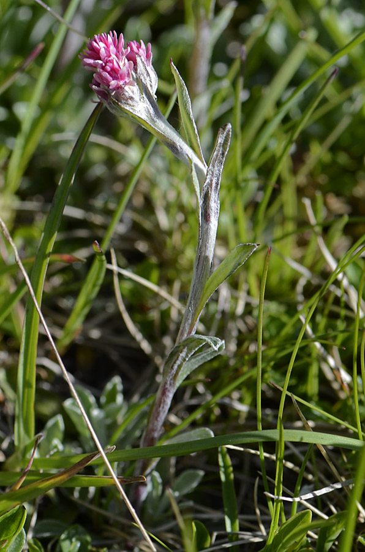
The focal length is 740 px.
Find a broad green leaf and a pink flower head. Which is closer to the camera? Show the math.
Broad green leaf: at (38, 280), depth ~ 14.3 cm
Pink flower head: at (117, 64), depth ~ 12.1 cm
Depths: 12.1 < 14.3
Closer to the camera: pink flower head
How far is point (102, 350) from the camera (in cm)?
20.5
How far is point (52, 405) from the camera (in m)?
0.181
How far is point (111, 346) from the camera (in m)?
0.206
